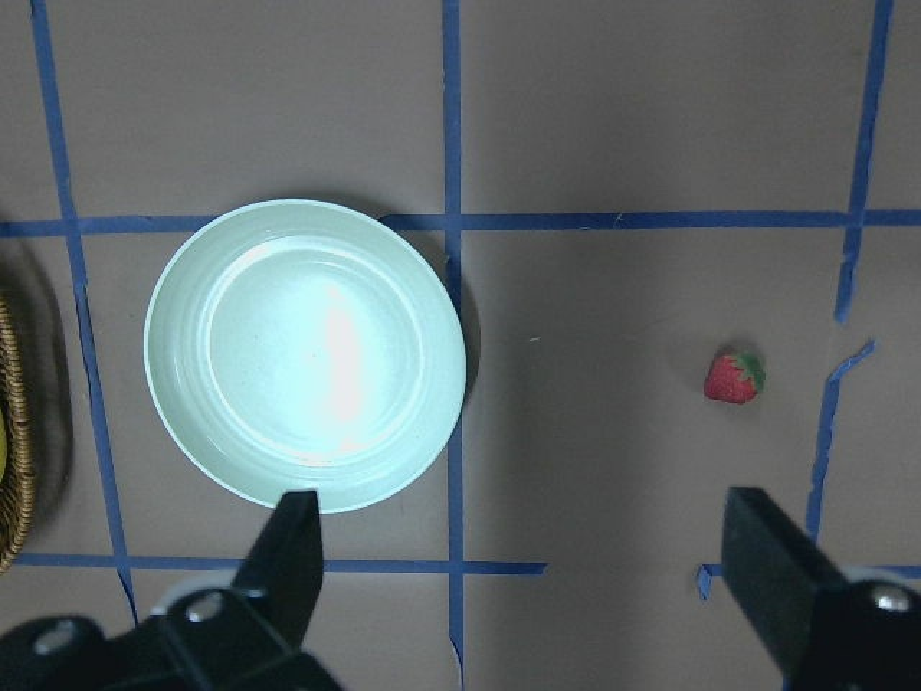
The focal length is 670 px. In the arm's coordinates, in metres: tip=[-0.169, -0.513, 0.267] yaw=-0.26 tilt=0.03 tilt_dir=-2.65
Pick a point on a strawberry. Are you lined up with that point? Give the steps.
Strawberry: pixel (737, 373)
Spot straight below the gripper: (509, 308)
Gap right in the image ~ 0.132 m
Gap up in the image ~ -0.035 m
Image right, in the arm's axes = (cos(yaw), sin(yaw)) = (cos(-0.26), sin(-0.26)) = (0.966, -0.257)
Image up, in the arm's axes = (-sin(yaw), cos(yaw)) = (0.257, 0.966)
Move = gap right * image right + gap up * image up = 0.132 * (0.966, -0.257) + (-0.035) * (0.257, 0.966) = (0.119, -0.068) m
New position = tip + move = (-0.169, -0.513) + (0.119, -0.068) = (-0.050, -0.581) m
Distance to move = sqrt(0.119**2 + (-0.068)**2) = 0.137 m
Lined up (within 0.02 m)? 0.137 >= 0.02, so no
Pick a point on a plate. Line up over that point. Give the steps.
Plate: pixel (305, 363)
Spot straight below the gripper: (509, 308)
Gap right in the image ~ -0.129 m
Gap up in the image ~ -0.032 m
Image right, in the arm's axes = (cos(yaw), sin(yaw)) = (cos(-0.26), sin(-0.26)) = (0.966, -0.257)
Image up, in the arm's axes = (-sin(yaw), cos(yaw)) = (0.257, 0.966)
Move = gap right * image right + gap up * image up = -0.129 * (0.966, -0.257) + (-0.032) * (0.257, 0.966) = (-0.133, 0.002) m
New position = tip + move = (-0.169, -0.513) + (-0.133, 0.002) = (-0.302, -0.511) m
Distance to move = sqrt((-0.133)**2 + 0.002**2) = 0.133 m
Lined up already (within 0.02 m)? 0.133 >= 0.02, so no
